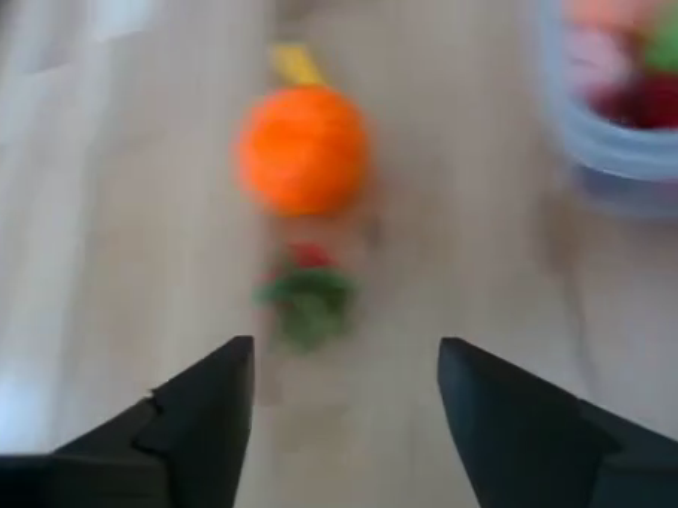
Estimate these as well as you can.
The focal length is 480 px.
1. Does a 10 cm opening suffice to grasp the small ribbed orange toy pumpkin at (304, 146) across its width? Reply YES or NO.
YES
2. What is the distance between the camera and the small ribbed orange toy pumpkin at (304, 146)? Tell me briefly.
Close to 18.4 cm.
